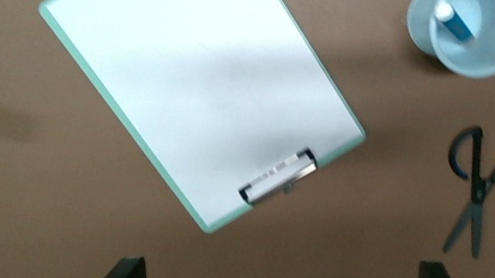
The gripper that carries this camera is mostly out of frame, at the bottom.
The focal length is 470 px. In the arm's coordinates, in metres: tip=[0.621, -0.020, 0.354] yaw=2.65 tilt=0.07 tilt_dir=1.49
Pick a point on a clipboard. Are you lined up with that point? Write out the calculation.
Clipboard: at (179, 29)
Going straight down, the gripper lands at: (294, 101)
Error right in the image ≈ -0.121 m
Error up in the image ≈ 0.080 m
Image right, in the arm's axes = (cos(yaw), sin(yaw)) = (cos(2.65), sin(2.65)) = (-0.882, 0.472)
Image up, in the arm's axes = (-sin(yaw), cos(yaw)) = (-0.472, -0.882)
Move = error right × image right + error up × image up = -0.121 × (-0.882, 0.472) + 0.080 × (-0.472, -0.882) = (0.069, -0.128) m
Goal = tip + move = (0.621, -0.020) + (0.069, -0.128) = (0.690, -0.148) m
Distance to move = √(0.069² + (-0.128)²) = 0.145 m
Lined up (within 0.02 m)? 0.145 ≥ 0.02, so no
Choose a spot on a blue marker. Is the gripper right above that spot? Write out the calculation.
Blue marker: at (446, 12)
Going straight down, the gripper lands at: (294, 101)
Error right in the image ≈ 0.128 m
Error up in the image ≈ 0.094 m
Image right, in the arm's axes = (cos(yaw), sin(yaw)) = (cos(2.65), sin(2.65)) = (-0.882, 0.472)
Image up, in the arm's axes = (-sin(yaw), cos(yaw)) = (-0.472, -0.882)
Move = error right × image right + error up × image up = 0.128 × (-0.882, 0.472) + 0.094 × (-0.472, -0.882) = (-0.157, -0.022) m
Goal = tip + move = (0.621, -0.020) + (-0.157, -0.022) = (0.464, -0.042) m
Distance to move = √((-0.157)² + (-0.022)²) = 0.159 m
Lined up (within 0.02 m)? 0.159 ≥ 0.02, so no
